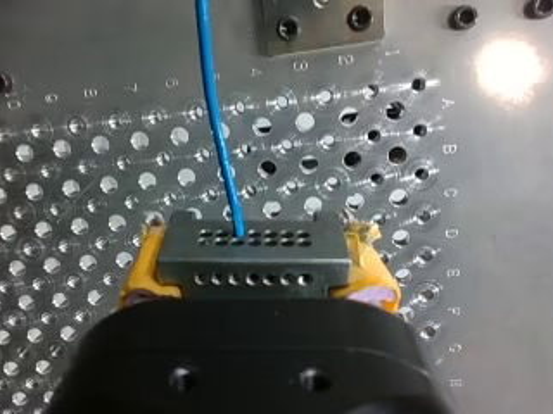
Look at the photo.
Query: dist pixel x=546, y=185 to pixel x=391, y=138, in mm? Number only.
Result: 78
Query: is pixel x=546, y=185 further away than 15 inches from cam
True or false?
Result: False.
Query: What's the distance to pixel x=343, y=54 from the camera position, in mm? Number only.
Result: 248
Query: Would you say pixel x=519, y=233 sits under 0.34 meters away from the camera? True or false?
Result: True.
